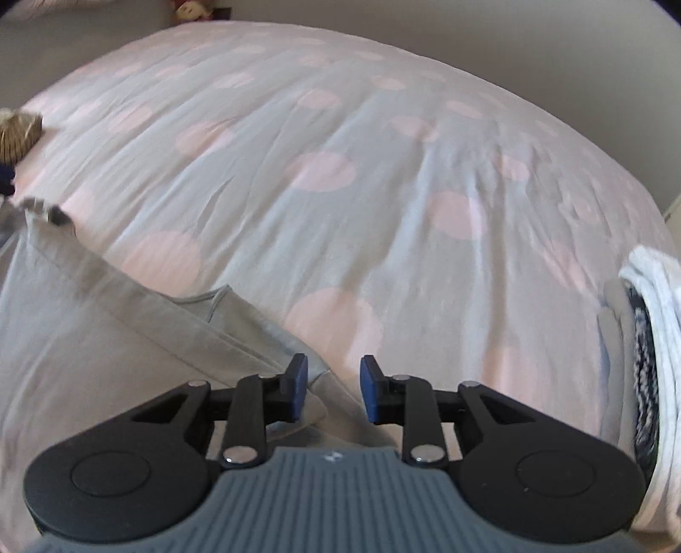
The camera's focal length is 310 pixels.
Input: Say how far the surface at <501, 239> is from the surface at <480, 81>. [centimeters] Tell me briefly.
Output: Best guess: 64.1 cm.
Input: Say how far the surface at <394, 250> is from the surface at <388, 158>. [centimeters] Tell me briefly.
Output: Best guess: 14.1 cm.
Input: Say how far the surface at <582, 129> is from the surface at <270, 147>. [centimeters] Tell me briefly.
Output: Best guess: 148.7 cm.
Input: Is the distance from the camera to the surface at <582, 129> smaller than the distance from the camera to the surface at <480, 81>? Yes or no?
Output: no
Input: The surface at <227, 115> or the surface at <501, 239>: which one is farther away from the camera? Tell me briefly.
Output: That's the surface at <227, 115>.
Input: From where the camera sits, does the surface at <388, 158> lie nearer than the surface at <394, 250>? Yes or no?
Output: no
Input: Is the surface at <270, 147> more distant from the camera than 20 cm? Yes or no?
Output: yes
